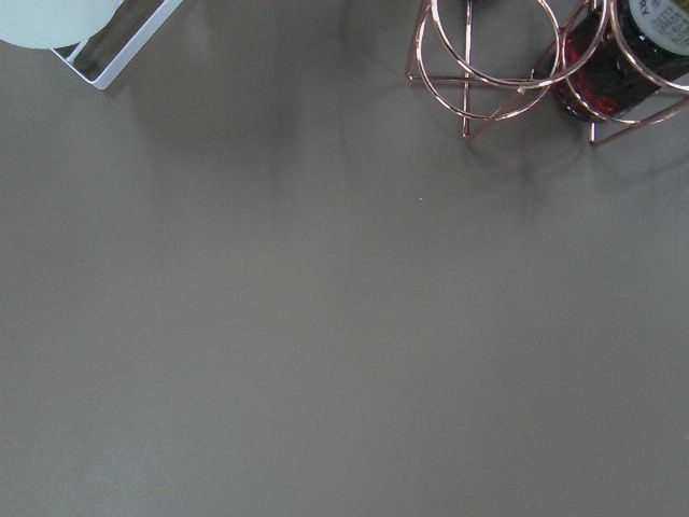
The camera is 36.0 cm above the work surface.
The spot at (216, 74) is 0.0 cm above the work surface.
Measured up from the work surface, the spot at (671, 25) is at 11.1 cm.
